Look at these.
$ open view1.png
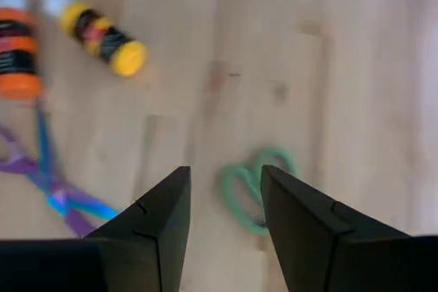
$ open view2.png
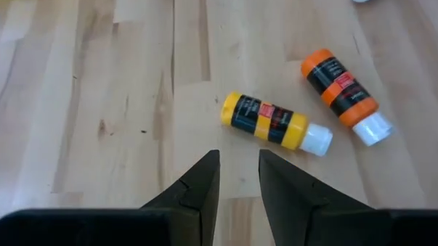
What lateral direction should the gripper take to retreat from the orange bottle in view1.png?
right

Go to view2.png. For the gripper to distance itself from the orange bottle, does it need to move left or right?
left

